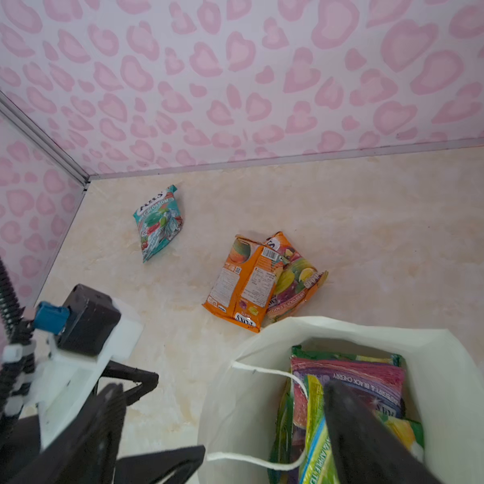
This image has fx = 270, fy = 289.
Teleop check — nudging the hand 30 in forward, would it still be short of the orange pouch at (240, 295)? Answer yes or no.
No
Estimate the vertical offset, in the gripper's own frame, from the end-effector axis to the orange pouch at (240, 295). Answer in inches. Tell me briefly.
Shift 8.6 in down.
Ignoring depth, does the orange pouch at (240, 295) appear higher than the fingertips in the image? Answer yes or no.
Yes.
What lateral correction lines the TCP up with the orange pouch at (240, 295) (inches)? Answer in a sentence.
The left/right gap between the gripper fingers and the orange pouch at (240, 295) measures 1.4 in to the right.
